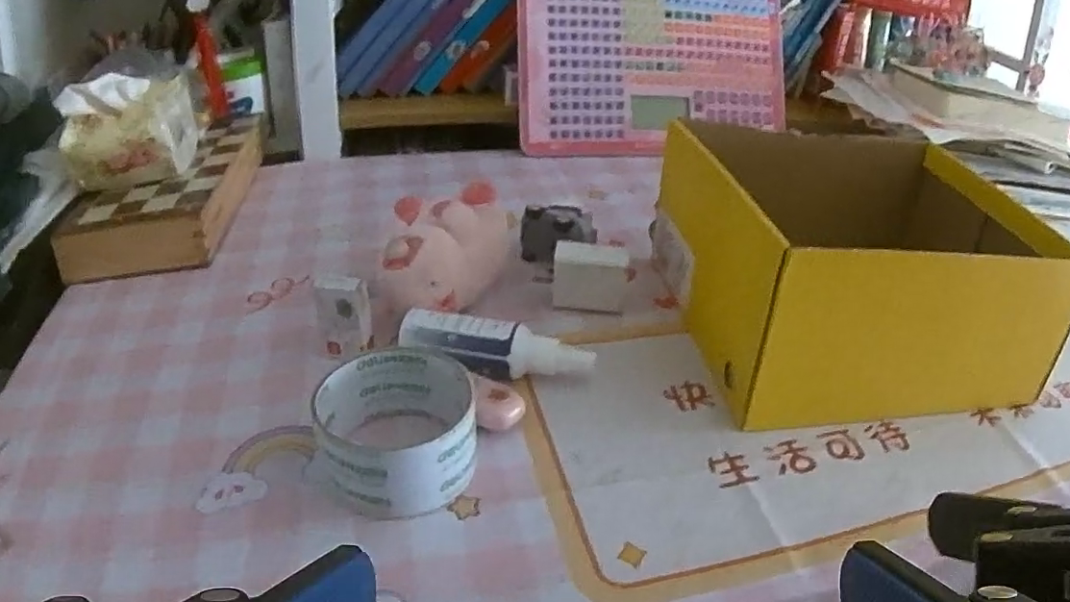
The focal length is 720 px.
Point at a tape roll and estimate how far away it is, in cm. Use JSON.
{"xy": [412, 479], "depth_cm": 32.6}
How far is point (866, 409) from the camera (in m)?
0.42
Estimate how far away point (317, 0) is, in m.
0.61
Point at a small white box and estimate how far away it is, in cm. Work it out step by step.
Pixel: (588, 271)
Opposite edges: (554, 274), (628, 279)
Apparent size = √((628 - 554)² + (279 - 274)²) = 74 px
Physical size ≈ 5.0 cm
Depth = focal length · physical size / apparent size = 720 · 5.0 / 74 = 48.6 cm
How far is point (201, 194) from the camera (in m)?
0.52
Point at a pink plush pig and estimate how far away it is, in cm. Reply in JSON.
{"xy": [444, 263], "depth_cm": 44.1}
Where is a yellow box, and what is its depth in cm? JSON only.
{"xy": [845, 275], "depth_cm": 35.7}
